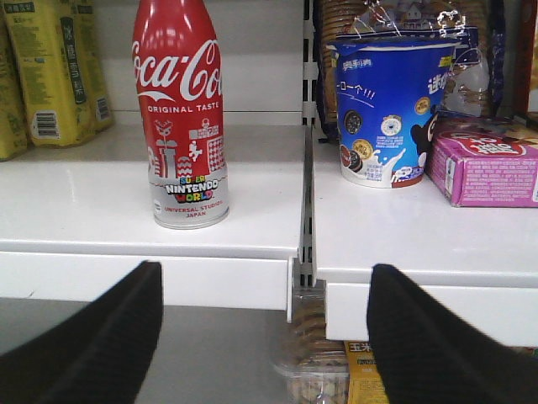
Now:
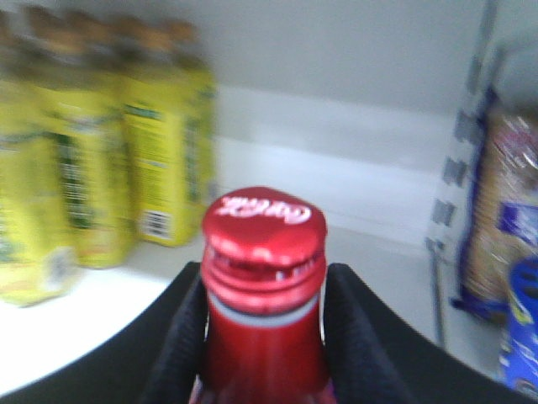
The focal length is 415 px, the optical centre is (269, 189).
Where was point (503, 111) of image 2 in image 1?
out of view
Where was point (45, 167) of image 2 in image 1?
out of view
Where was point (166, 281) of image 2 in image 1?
[61, 162]
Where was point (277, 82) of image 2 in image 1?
out of view
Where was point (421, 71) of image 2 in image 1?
out of view
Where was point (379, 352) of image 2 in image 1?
on the gripper
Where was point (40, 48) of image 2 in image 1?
out of view
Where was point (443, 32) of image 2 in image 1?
out of view
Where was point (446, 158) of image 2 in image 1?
[299, 37]
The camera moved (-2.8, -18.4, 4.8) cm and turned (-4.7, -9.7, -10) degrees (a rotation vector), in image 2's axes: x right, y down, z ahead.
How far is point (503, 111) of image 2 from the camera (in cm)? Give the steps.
Match in image 1: out of view, so can't triangulate
Depth by eye ≈ 36.2 cm
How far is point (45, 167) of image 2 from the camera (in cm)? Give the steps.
Match in image 1: out of view, so can't triangulate
Depth by eye ≈ 33.2 cm
